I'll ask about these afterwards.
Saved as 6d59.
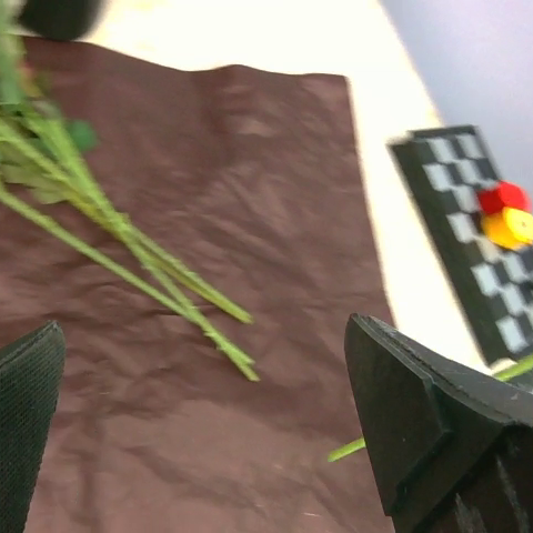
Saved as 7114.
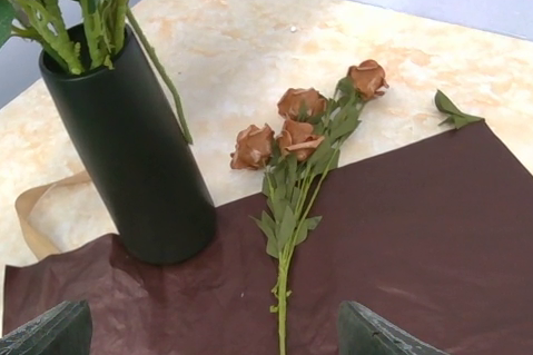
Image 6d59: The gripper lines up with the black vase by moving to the left.
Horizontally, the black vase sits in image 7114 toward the left.
